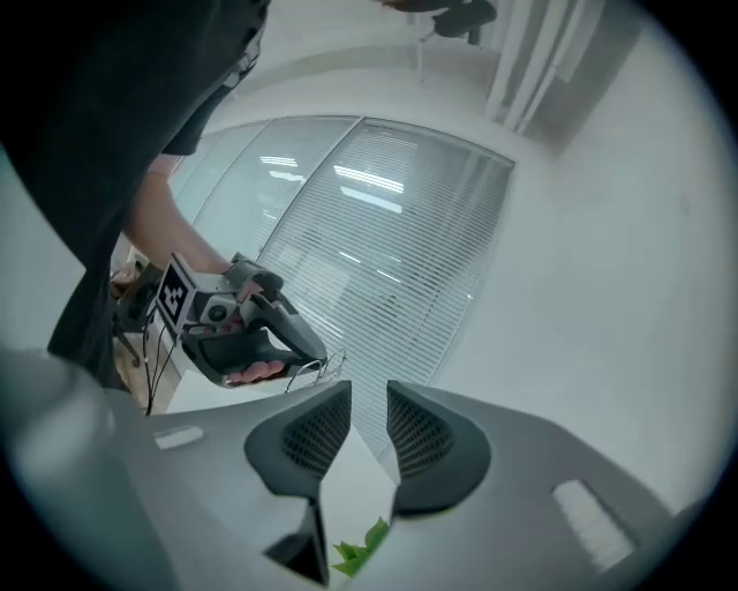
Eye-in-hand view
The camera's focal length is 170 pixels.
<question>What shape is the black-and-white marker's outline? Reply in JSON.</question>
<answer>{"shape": "square"}</answer>
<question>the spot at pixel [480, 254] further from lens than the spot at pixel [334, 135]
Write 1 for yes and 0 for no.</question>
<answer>0</answer>
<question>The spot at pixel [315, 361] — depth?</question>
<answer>~17.0 cm</answer>
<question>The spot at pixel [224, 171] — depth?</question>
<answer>~118.2 cm</answer>
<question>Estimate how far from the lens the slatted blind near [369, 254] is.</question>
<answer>~79.4 cm</answer>
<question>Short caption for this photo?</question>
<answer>Gripper view of an office</answer>
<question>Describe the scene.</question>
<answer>A fisheye view looks out past a gripper's two dark, textured fingertips in a white-walled room. On the left, a person in dark clothing holds another hand-held gripper device with a black-and-white marker on it, near a pair of glasses. Behind them are large glass panels with blinds and reflected ceiling lights, and some green leaves show at the bottom.</answer>
